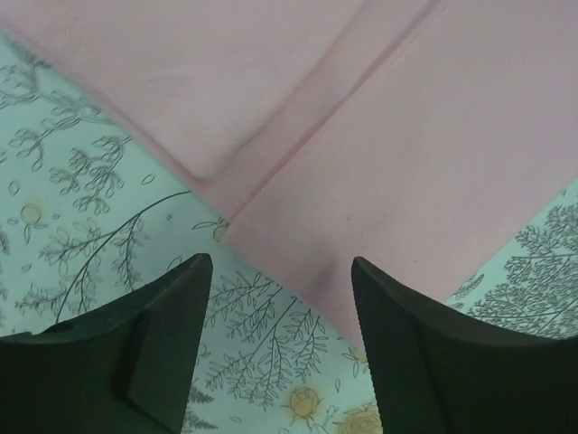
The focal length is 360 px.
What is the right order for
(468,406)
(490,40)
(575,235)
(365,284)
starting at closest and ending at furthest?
(468,406), (365,284), (490,40), (575,235)

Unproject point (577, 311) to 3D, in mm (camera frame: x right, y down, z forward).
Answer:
(156, 48, 184)

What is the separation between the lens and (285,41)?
14.6 centimetres

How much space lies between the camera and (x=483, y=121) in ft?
0.516

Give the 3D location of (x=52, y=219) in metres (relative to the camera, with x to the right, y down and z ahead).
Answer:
(-0.108, 0.000, 0.165)

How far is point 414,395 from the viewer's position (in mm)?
79

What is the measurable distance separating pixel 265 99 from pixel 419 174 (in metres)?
0.078

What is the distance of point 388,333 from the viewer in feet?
0.318

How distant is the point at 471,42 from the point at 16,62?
0.630ft

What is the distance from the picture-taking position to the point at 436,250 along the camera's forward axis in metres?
0.173

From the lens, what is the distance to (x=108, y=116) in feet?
0.502

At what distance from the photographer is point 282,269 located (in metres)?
0.174

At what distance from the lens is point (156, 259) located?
0.561 ft

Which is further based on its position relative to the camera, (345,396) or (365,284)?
(345,396)

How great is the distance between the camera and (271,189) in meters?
0.163

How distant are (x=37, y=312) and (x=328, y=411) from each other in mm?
163

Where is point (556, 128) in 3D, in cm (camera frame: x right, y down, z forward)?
(12.5, -4.1, 15.9)

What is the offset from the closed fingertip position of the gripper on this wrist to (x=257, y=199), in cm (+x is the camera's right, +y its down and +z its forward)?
(-1.0, -2.8, 1.5)

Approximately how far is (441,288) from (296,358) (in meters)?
0.083

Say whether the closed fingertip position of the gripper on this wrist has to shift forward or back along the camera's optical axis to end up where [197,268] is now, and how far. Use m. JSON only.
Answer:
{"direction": "back", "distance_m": 0.021}

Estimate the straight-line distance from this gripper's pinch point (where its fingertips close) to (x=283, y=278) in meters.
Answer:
0.028

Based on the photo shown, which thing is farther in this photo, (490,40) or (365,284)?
(490,40)

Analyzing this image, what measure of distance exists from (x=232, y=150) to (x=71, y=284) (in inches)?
4.11

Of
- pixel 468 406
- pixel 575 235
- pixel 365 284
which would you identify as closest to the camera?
pixel 468 406

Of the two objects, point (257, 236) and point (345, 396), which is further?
point (345, 396)

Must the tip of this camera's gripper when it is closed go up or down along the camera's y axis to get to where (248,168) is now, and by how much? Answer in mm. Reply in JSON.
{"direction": "up", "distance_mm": 41}

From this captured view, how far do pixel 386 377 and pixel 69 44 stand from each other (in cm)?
17.2
